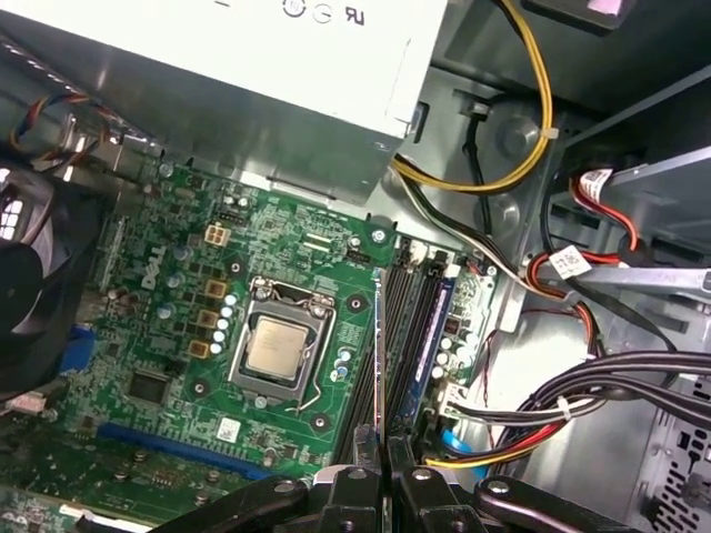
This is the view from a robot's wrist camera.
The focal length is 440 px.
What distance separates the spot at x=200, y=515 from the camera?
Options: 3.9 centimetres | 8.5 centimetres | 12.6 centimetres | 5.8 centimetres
8.5 centimetres
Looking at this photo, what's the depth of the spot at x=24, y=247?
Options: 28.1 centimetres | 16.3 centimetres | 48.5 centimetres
16.3 centimetres
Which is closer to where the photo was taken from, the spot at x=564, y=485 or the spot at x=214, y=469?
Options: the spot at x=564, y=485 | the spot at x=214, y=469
the spot at x=214, y=469
